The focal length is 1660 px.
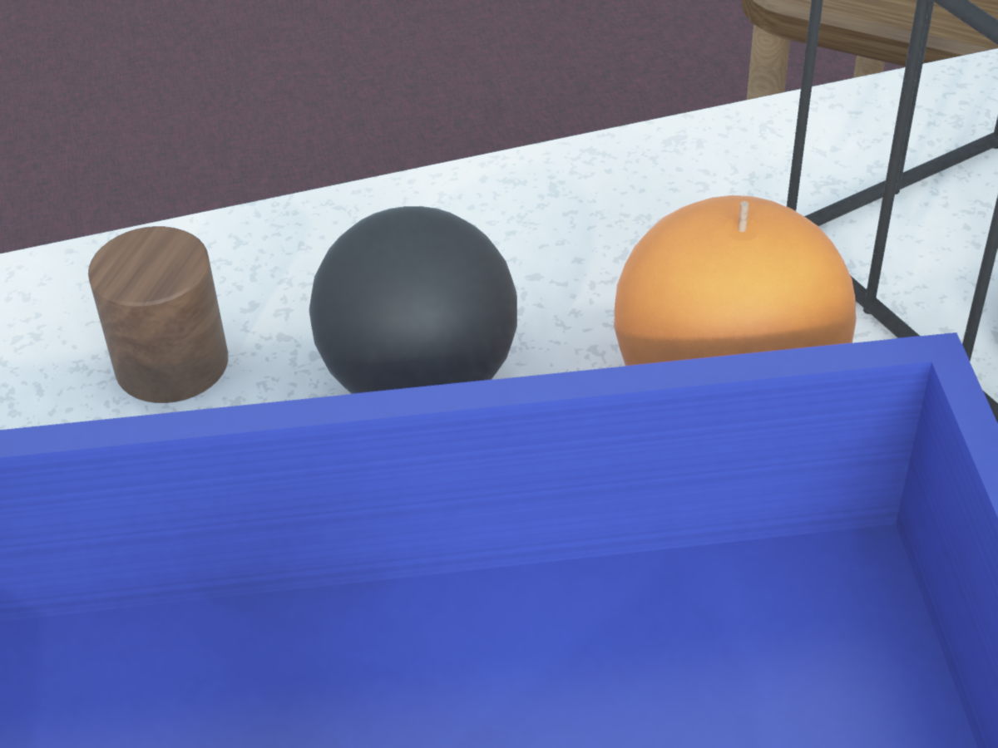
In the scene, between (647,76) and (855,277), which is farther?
(647,76)

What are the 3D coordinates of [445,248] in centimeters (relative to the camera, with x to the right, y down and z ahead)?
(-1.7, -3.9, 52.4)

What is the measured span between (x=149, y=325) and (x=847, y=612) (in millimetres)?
240

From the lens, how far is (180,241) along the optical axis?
55.9 cm

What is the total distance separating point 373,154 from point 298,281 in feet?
4.06

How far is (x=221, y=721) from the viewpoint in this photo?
0.48 m

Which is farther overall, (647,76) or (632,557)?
(647,76)

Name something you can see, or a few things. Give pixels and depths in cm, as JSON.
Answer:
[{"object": "ball", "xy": [412, 302], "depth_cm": 51.6}]

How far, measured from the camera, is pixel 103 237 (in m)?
0.64

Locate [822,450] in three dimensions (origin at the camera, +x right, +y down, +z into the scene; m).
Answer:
(0.096, 0.023, 0.493)

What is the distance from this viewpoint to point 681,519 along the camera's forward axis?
0.51 metres

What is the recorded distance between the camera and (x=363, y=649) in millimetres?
494

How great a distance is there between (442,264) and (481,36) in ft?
4.96

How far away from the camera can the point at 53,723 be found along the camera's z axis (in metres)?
0.48

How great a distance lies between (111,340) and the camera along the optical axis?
1.831ft

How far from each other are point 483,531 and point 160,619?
102 millimetres

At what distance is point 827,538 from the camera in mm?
519

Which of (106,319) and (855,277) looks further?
(855,277)
